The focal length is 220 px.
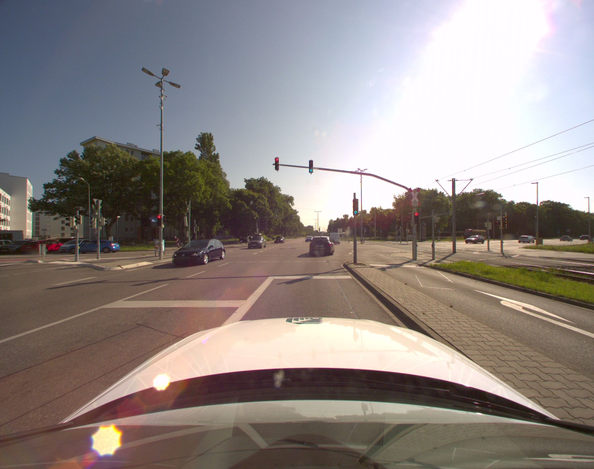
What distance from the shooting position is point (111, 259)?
52.1ft

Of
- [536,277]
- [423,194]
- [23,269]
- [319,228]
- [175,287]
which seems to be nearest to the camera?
[175,287]

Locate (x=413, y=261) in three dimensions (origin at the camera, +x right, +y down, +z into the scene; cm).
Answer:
(697, 171, 1376)

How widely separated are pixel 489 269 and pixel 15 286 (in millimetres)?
17136

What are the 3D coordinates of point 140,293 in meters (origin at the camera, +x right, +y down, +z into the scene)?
(-4.41, 1.64, 6.08)

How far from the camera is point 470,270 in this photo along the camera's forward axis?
9.21m

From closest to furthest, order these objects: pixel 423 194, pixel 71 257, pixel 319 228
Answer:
pixel 71 257 < pixel 319 228 < pixel 423 194

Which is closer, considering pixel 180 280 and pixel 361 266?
pixel 180 280

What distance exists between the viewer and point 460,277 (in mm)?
8369

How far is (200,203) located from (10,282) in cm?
3625

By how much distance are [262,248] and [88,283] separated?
63.7 ft

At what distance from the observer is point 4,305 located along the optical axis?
17.3 ft

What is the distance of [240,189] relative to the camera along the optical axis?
49.1m

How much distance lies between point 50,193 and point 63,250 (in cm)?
1651

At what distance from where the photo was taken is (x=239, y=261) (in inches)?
524

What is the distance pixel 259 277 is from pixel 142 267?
7.56 m

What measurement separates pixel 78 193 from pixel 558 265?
53.8 meters

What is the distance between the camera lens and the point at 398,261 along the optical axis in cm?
1345

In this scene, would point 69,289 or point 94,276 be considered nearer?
point 69,289

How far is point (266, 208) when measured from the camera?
49.1 metres

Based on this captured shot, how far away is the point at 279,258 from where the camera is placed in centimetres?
1461

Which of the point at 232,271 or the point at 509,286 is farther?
the point at 232,271

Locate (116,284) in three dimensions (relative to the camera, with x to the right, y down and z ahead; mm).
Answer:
(-6243, 1707, 7530)
